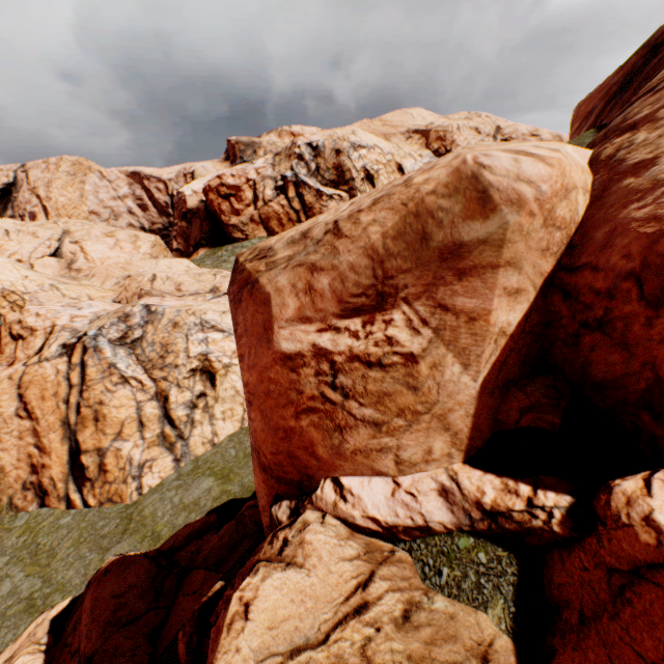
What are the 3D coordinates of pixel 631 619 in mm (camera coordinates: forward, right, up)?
(1714, 1545, -1486)

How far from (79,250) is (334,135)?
41700mm

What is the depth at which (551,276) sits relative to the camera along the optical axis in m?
2.85

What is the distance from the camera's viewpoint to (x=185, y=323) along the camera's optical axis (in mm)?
17312

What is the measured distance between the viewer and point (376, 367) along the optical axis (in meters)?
2.88

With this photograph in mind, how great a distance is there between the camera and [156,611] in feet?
27.7

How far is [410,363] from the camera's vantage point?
112 inches

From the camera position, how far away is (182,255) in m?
63.2

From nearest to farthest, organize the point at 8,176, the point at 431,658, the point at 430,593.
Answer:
the point at 431,658, the point at 430,593, the point at 8,176

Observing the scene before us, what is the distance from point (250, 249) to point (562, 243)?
327cm

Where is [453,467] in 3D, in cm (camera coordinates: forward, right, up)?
(280, 103, -114)

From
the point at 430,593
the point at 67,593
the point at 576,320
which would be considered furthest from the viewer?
the point at 67,593

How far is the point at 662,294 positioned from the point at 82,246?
2201 inches

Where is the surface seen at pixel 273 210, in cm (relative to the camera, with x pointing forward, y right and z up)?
(5375, -949, 1974)

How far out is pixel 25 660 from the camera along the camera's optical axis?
8.95m

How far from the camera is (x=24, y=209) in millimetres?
73250

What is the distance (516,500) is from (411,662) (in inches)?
48.8

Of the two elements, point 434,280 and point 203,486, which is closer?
point 434,280

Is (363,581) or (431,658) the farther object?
(363,581)

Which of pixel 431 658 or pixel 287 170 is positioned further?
pixel 287 170

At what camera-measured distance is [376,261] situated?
2736mm

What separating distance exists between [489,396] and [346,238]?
1814mm

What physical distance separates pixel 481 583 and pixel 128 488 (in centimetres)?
1641
